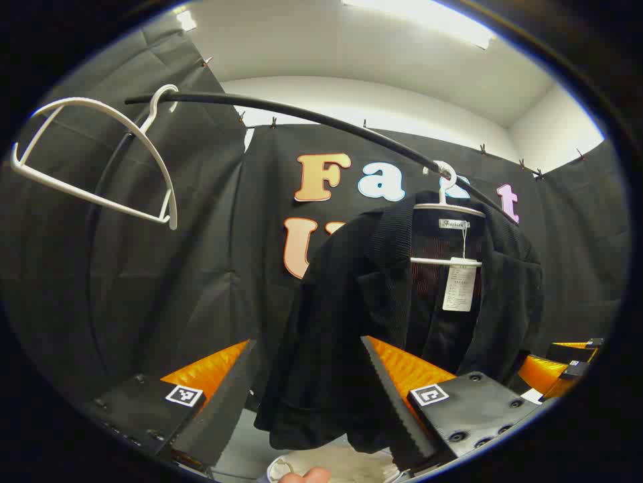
> Distance of point (311, 190) relative to the black rail at (283, 111) (millimeters)?
782 mm
> I need the actual distance from point (315, 296) to the black jacket at (364, 302), not the on-screen one. Measure in millimeters.
76 mm
> Which of the black rail at (283, 111) and the black jacket at (364, 302) is at the front, depth-wise?
the black rail
> depth check: point (185, 280) vs point (378, 356), which is farther
point (185, 280)
